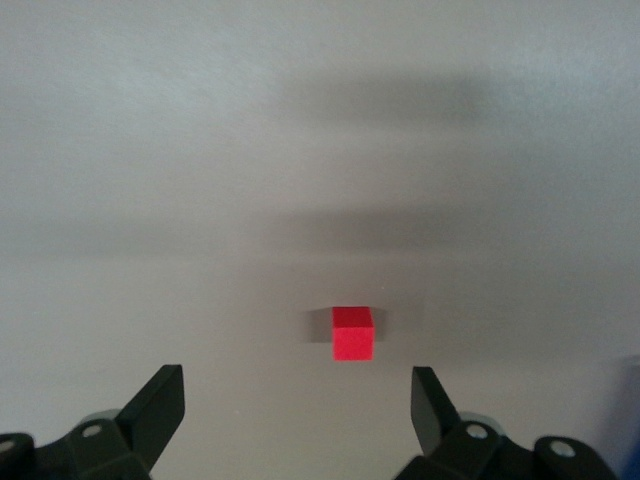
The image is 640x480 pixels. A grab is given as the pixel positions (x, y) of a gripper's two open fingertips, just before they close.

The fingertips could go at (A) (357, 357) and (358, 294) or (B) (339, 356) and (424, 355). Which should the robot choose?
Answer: A

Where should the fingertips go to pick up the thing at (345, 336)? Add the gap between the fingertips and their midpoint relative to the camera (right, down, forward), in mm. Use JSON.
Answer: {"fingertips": [[320, 328], [381, 325]], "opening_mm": 56, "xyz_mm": [25, 75, 353]}

